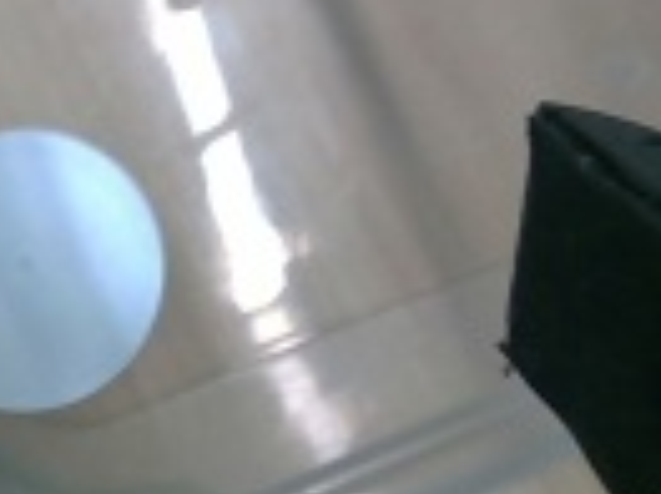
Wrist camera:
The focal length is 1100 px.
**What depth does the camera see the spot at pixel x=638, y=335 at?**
8.8 cm

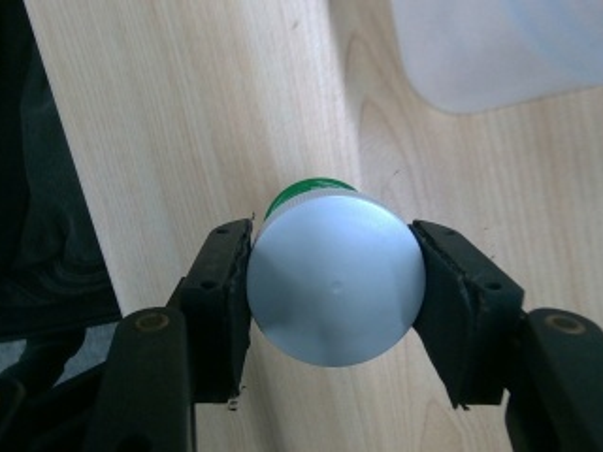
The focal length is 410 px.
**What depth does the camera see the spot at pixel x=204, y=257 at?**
8.4 cm

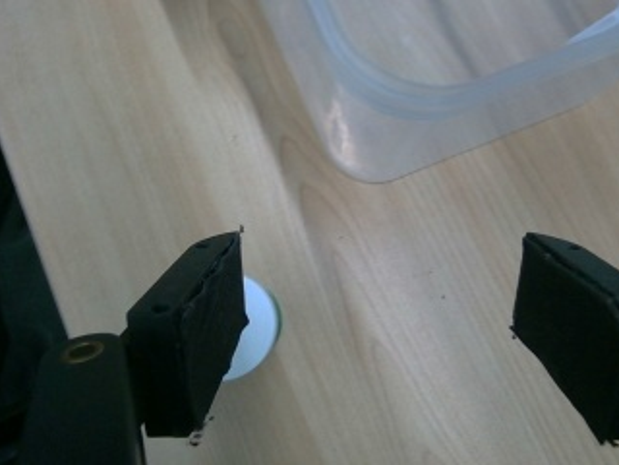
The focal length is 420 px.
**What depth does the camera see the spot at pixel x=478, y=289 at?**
21.6 cm

